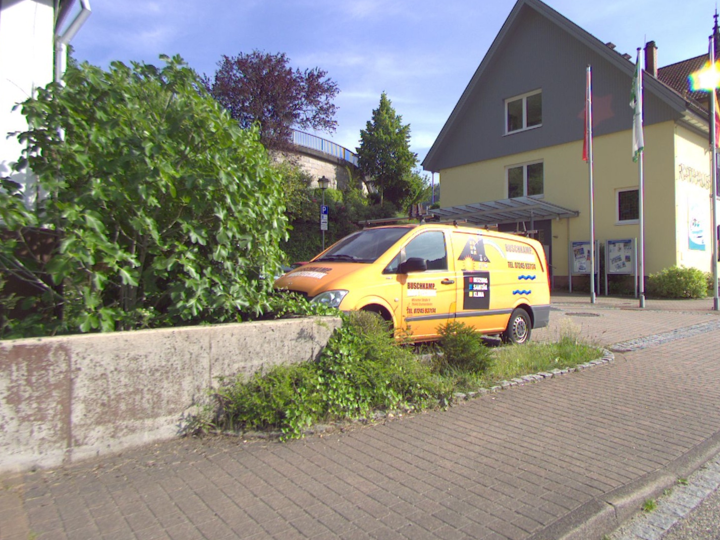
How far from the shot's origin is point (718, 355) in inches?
304

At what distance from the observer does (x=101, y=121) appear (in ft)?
16.8

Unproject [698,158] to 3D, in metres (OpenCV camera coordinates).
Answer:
(13.89, -4.42, 20.41)

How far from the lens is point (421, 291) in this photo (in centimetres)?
675

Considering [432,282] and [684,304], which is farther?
[684,304]

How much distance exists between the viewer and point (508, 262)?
7969 mm

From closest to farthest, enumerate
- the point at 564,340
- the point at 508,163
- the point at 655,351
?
the point at 564,340
the point at 655,351
the point at 508,163

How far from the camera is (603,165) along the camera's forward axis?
2119 cm

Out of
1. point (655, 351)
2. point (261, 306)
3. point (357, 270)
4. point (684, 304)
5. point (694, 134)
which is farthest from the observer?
point (694, 134)

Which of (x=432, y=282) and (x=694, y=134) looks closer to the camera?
(x=432, y=282)

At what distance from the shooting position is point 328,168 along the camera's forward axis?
36.3 meters

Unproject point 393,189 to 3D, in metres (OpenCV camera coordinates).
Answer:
(2.80, -6.42, 41.00)

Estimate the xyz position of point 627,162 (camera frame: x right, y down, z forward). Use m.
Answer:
(11.02, -4.27, 20.47)

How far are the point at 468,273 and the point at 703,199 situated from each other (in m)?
18.7

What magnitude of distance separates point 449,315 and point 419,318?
1.87ft

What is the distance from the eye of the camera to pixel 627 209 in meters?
20.6

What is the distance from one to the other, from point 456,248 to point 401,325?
4.97 ft

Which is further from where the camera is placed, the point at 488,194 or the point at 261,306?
the point at 488,194

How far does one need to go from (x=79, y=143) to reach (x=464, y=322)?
14.6 ft

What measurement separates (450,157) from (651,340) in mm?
19765

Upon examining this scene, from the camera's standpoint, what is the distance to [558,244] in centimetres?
2284

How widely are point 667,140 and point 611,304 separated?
25.2 ft

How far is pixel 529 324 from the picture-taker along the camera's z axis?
8336 mm
